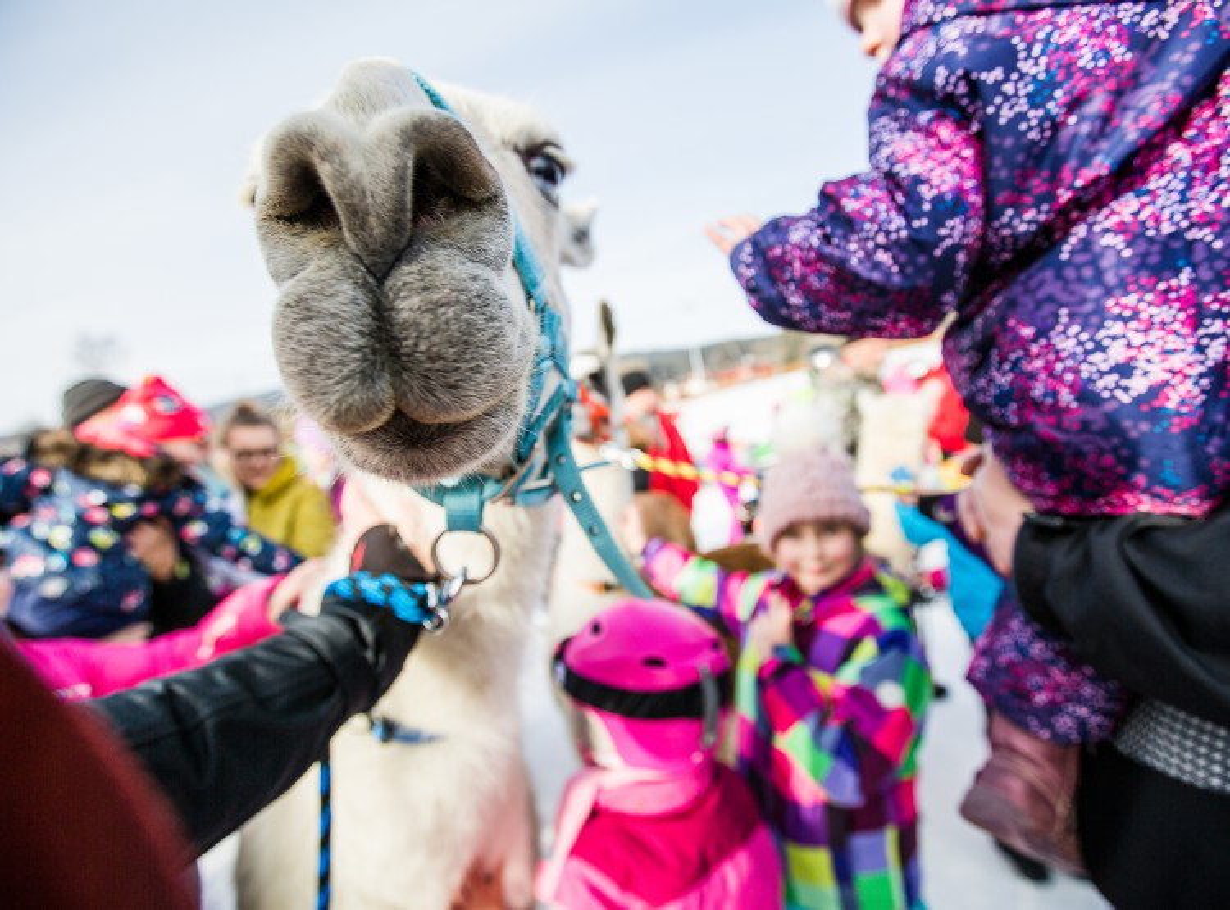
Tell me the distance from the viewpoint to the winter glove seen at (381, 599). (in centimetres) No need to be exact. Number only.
58
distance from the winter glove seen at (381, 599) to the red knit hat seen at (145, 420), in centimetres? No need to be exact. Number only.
117
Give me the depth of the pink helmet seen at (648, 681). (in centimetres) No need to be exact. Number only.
79
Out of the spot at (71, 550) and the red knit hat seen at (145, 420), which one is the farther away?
red knit hat seen at (145, 420)
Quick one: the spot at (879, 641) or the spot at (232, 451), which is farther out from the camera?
spot at (232, 451)
